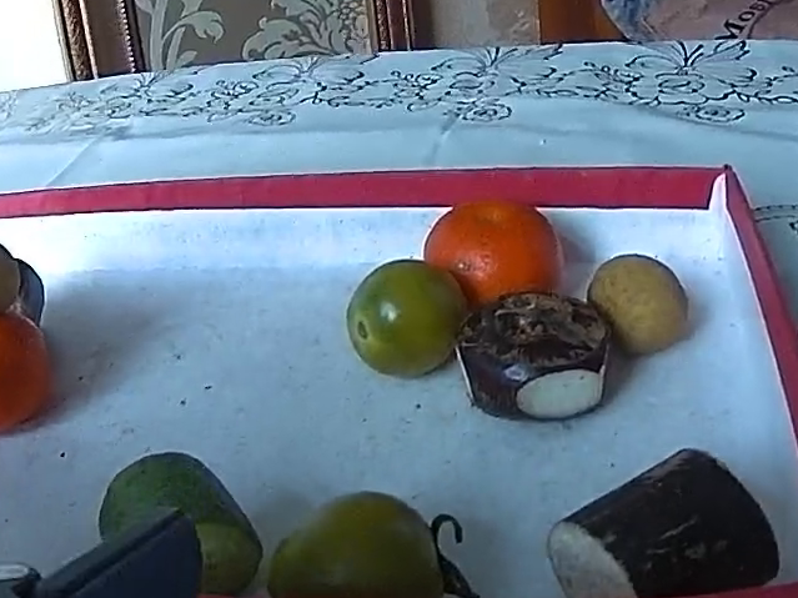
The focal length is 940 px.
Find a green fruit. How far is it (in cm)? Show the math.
Pixel: (406, 317)
Endpoints: (380, 373), (427, 265)
Span in the image = √((427 - 380)² + (373 - 265)²) = 118 px
Real span ≈ 3.4 cm
Distance = focal length · real span / span in the image = 940 · 3.4 / 118 = 27.1 cm
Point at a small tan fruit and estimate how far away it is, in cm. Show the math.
Pixel: (637, 303)
Endpoints: (613, 258), (671, 348)
Span in the image = √((671 - 613)² + (348 - 258)²) = 107 px
Real span ≈ 3.1 cm
Distance = focal length · real span / span in the image = 940 · 3.1 / 107 = 27.2 cm
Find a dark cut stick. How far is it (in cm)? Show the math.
Pixel: (665, 531)
Endpoints: (547, 544), (763, 512)
Span in the image = √((763 - 547)² + (544 - 512)²) = 218 px
Real span ≈ 4.3 cm
Distance = focal length · real span / span in the image = 940 · 4.3 / 218 = 18.5 cm
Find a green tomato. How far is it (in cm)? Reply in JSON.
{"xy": [356, 549], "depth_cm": 17.5}
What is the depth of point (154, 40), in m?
0.917
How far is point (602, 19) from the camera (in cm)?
117.8
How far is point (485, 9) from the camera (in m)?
1.222
